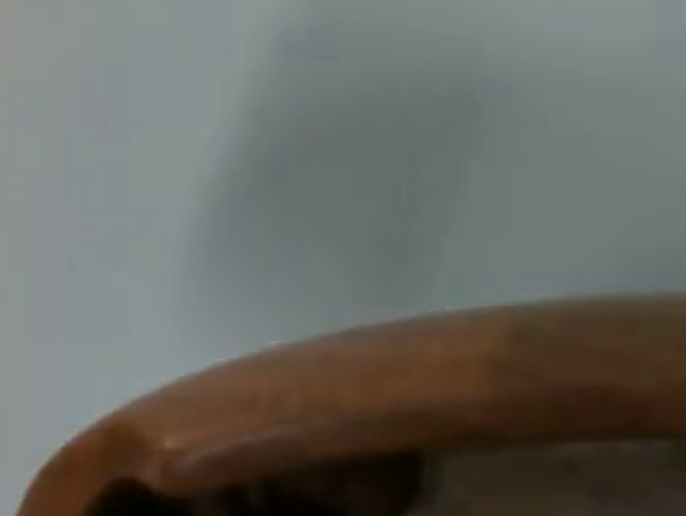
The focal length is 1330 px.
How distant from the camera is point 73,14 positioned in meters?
0.196

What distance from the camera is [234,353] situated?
19.5cm

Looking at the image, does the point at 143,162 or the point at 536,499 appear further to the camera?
the point at 143,162

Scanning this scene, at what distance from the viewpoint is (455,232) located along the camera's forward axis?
18.7cm

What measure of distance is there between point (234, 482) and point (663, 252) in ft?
0.285

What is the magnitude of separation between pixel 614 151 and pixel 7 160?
0.087 m

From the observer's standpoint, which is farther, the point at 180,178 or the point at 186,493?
the point at 180,178

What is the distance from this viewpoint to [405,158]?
0.617ft

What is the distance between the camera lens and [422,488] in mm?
125

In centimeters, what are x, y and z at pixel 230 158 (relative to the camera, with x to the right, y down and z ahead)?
(-1.6, -1.4, 19.3)

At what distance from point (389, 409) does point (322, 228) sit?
8.5 cm

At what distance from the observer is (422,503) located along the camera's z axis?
0.126m

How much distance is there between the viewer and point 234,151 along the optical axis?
0.193 m

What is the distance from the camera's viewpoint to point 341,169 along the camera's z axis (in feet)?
0.623

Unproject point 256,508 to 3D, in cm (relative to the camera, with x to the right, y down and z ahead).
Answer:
(-0.8, 2.3, 12.6)

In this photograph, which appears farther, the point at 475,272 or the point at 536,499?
the point at 475,272

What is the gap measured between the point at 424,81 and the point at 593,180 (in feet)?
0.090

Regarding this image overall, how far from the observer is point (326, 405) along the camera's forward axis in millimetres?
111

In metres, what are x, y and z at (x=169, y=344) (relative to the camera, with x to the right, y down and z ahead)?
(-0.025, 0.012, 0.196)
